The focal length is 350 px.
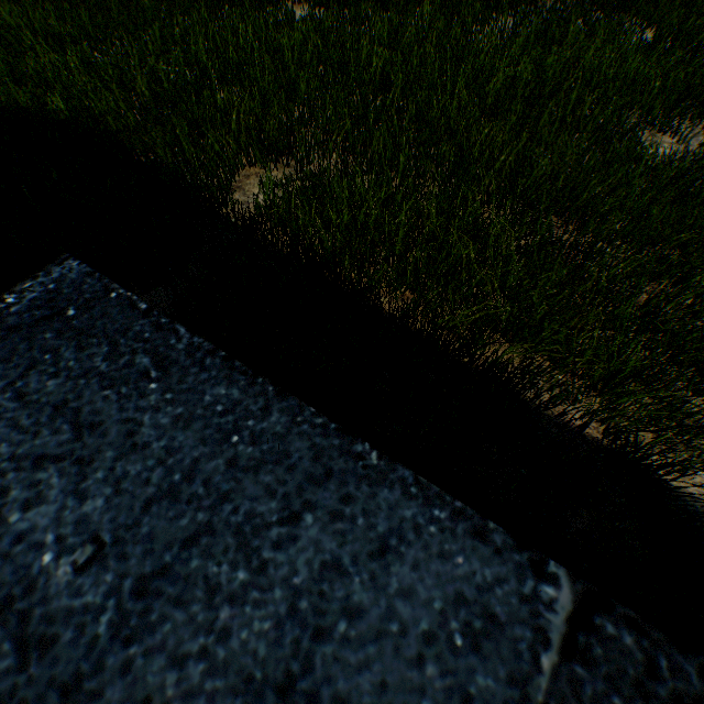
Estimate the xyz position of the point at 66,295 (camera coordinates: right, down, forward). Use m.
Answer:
(-2.26, -0.45, 2.79)

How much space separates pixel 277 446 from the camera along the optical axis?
2.15 metres

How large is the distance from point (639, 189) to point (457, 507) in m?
4.81

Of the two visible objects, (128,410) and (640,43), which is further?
(640,43)

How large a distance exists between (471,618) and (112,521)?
6.32 feet

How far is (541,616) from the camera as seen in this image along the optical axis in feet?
5.58

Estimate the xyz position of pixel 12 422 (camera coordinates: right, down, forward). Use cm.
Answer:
(-214, 45, 222)

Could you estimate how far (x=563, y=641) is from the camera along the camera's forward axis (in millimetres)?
1651

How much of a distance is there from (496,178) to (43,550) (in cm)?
512

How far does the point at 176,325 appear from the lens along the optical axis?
264 centimetres

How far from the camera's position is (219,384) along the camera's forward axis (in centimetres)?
237

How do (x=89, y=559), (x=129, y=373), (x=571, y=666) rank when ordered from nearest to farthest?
(x=571, y=666) < (x=89, y=559) < (x=129, y=373)

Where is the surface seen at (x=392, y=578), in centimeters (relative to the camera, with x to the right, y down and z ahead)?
(20, 115, 178)

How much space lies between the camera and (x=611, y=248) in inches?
147

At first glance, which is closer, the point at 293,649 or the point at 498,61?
the point at 293,649

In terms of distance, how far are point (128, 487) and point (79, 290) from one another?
1.75m

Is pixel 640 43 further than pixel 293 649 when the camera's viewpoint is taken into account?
Yes

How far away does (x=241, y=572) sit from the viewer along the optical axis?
179 cm

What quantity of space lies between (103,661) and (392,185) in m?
4.85

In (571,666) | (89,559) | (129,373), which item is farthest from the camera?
(129,373)

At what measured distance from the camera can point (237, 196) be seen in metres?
4.62

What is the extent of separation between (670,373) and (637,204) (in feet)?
7.23

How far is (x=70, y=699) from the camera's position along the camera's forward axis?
1.54 m
